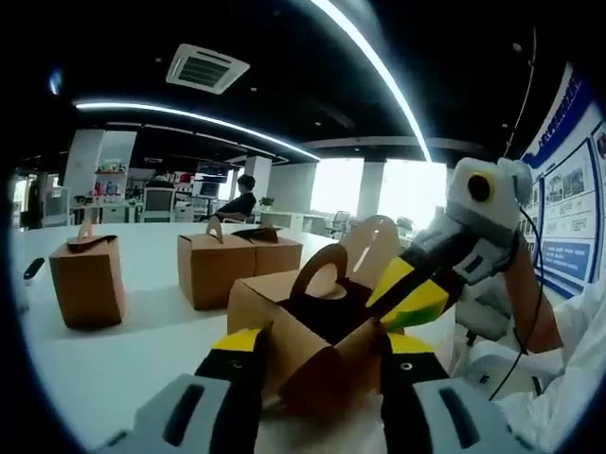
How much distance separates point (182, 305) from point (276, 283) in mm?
178

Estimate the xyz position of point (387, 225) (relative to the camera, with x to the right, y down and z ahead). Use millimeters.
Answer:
(78, -19, 211)

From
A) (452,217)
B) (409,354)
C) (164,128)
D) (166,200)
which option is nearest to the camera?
(409,354)

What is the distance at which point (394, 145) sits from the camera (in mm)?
3678

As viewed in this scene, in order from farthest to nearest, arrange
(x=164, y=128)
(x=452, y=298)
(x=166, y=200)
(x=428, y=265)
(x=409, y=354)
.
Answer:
(x=164, y=128), (x=166, y=200), (x=428, y=265), (x=452, y=298), (x=409, y=354)

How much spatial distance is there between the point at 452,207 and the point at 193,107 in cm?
394.2

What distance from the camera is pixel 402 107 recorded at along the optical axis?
2.009 meters

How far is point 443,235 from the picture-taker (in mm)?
153

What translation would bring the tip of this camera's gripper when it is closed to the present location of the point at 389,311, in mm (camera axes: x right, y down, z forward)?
(48, -7, -8)

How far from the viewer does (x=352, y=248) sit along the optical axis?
20.8 centimetres

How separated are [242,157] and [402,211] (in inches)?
186.83

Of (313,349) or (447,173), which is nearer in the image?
(313,349)

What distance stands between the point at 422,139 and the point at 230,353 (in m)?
3.775

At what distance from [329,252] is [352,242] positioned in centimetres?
7.6

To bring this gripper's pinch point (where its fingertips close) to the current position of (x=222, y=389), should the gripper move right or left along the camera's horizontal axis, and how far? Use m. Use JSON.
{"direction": "left", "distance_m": 0.031}

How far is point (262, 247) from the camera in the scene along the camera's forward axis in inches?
11.11

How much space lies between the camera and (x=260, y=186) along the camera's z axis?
557.8 cm

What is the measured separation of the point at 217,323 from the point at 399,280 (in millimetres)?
204

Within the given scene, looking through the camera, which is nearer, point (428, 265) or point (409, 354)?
point (409, 354)

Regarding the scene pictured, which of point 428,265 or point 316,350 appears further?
point 428,265

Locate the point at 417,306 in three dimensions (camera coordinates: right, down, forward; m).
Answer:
(0.061, 0.039, 0.107)

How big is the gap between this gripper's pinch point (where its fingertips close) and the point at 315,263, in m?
0.039

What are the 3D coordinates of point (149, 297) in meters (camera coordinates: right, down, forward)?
(-0.239, 0.077, 0.202)

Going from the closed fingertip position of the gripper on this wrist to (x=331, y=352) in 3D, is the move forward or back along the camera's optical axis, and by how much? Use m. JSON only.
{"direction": "back", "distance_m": 0.036}

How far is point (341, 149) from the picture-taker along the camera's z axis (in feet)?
15.383

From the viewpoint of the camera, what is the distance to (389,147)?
3.998 metres

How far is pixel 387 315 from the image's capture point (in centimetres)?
11.4
